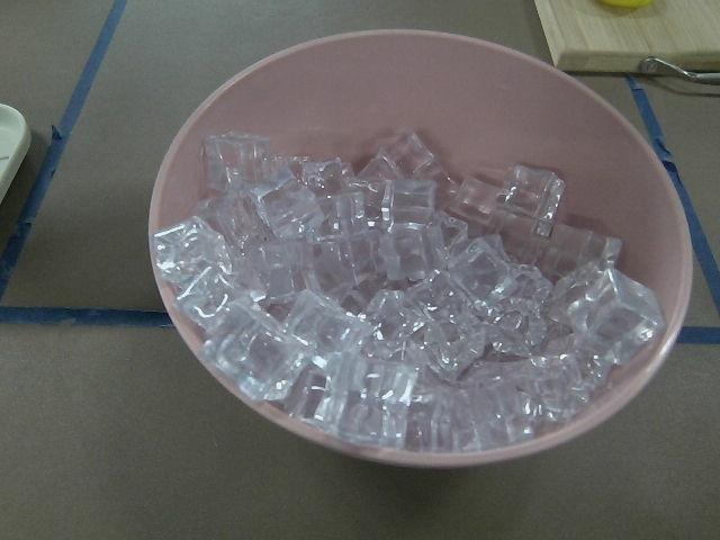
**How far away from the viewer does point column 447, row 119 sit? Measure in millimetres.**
272 millimetres.

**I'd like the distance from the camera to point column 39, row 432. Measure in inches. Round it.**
Roughly 10 inches from the viewpoint.

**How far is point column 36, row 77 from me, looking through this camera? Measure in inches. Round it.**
I'd estimate 15 inches.

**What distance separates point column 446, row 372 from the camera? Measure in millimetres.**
Depth: 210 millimetres.

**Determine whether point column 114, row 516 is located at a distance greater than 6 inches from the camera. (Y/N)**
Y

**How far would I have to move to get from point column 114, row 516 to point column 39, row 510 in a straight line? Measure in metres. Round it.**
Roughly 0.03 metres.

